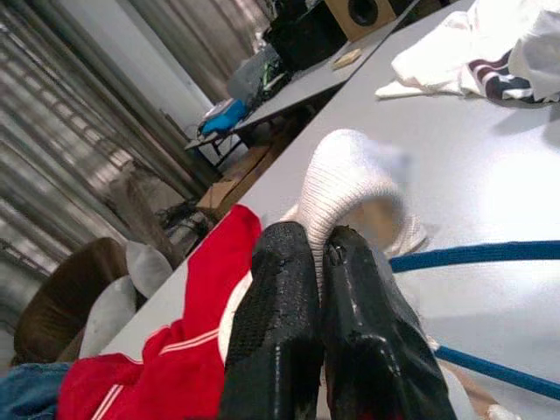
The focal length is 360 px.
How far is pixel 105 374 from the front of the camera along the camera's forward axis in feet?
1.214

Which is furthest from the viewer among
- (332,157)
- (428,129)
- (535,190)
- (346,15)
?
(346,15)

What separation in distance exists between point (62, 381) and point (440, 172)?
0.460 meters

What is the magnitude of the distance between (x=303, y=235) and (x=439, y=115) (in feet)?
1.561

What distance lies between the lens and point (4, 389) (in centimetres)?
34.4

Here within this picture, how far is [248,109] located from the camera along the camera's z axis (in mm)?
1491

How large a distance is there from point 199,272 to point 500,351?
0.422 m

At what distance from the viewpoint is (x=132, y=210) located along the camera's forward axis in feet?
4.114

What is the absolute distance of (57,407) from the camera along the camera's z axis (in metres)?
0.341

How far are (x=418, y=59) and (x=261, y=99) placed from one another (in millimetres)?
890

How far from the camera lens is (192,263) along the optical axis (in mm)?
592

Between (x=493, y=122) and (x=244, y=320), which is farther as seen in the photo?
(x=493, y=122)

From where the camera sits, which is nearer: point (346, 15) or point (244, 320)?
point (244, 320)

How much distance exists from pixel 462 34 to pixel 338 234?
684 mm

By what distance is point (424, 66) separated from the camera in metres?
0.609

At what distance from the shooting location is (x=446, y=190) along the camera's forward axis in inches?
14.30

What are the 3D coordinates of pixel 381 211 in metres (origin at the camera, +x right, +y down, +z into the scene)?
(0.026, 0.000, 0.094)

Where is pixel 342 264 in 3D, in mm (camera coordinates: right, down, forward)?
(12, 11, 72)

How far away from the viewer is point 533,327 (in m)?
0.220

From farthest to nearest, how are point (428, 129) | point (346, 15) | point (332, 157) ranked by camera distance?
point (346, 15)
point (428, 129)
point (332, 157)

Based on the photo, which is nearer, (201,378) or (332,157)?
(332,157)

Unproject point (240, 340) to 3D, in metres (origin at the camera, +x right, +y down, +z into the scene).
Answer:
(-0.008, 0.024, 0.063)

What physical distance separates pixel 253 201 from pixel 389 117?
0.296m
